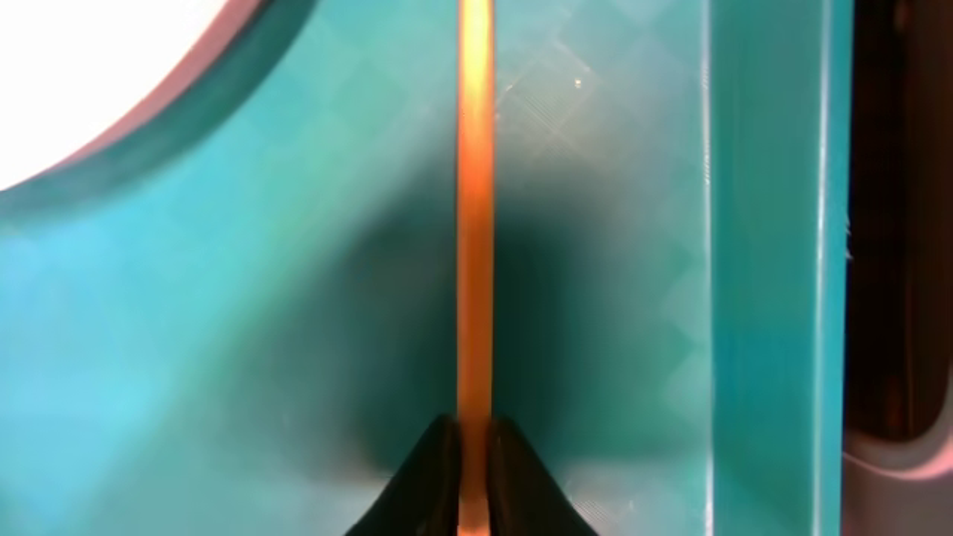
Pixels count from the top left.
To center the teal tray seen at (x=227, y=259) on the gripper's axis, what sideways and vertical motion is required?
left: 5.1 cm / up: 3.1 cm
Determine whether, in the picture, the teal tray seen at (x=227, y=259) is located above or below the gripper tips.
above
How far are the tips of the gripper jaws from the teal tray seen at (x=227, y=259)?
6.3 cm
